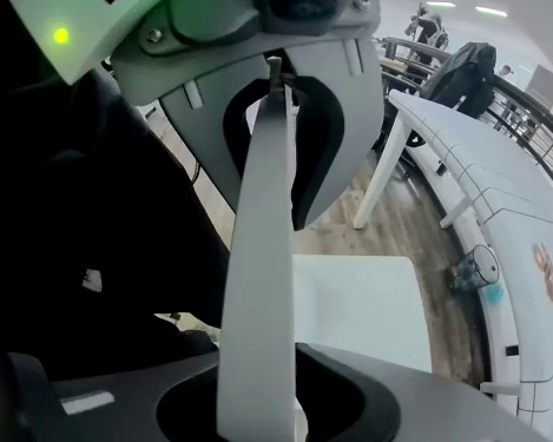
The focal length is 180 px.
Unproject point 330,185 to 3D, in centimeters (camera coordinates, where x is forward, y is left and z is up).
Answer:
(9.9, -3.1, 2.1)

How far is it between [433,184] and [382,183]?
0.840 meters

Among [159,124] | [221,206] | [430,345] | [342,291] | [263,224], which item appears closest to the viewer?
[263,224]

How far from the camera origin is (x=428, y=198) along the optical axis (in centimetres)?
115.9

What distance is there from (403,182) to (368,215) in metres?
0.682

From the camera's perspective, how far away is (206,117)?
76 mm

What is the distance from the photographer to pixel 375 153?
147.3 cm

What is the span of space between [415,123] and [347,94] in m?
0.564

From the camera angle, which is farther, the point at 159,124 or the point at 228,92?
the point at 159,124

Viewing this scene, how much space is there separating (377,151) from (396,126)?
37.34 inches

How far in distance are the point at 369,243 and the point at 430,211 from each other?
651 mm

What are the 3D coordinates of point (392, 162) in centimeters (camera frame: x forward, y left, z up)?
(64.4, -46.0, 25.3)

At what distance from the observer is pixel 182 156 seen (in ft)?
5.459

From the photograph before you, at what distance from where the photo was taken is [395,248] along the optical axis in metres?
0.938

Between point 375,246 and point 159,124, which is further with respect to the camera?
point 159,124

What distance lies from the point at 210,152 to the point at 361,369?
0.121 m

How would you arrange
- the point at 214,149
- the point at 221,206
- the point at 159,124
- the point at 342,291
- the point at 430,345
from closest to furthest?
the point at 214,149 → the point at 342,291 → the point at 430,345 → the point at 221,206 → the point at 159,124

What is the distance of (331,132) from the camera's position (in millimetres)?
82

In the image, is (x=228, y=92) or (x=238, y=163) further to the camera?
(x=238, y=163)

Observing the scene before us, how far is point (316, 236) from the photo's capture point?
1015 millimetres

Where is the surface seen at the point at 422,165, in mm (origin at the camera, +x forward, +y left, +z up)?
(1249, -1215, 516)

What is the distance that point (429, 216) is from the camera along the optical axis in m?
1.062

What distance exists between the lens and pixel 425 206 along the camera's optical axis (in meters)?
1.112
